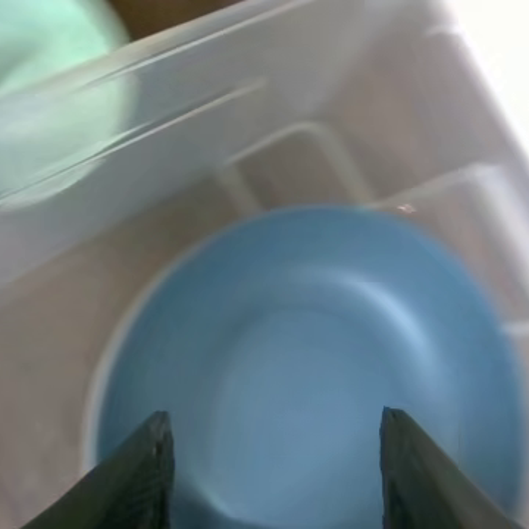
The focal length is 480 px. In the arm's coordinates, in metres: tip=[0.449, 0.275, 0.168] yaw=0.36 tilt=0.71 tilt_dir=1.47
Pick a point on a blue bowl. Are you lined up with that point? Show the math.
Blue bowl: pixel (318, 322)
Going straight down, the gripper lands at: (159, 390)
Error right in the picture ≈ 0.087 m
Error up in the picture ≈ 0.036 m
Picture right, in the arm's axes = (cos(yaw), sin(yaw)) = (cos(0.36), sin(0.36)) = (0.936, 0.352)
Picture up, in the arm's axes = (-sin(yaw), cos(yaw)) = (-0.352, 0.936)
Move = error right × picture right + error up × picture up = 0.087 × (0.936, 0.352) + 0.036 × (-0.352, 0.936) = (0.069, 0.064) m
Target = tip + move = (0.449, 0.275) + (0.069, 0.064) = (0.518, 0.339) m
Length of the move = √(0.069² + 0.064²) = 0.094 m
Lined up (within 0.02 m)? 0.094 ≥ 0.02, so no
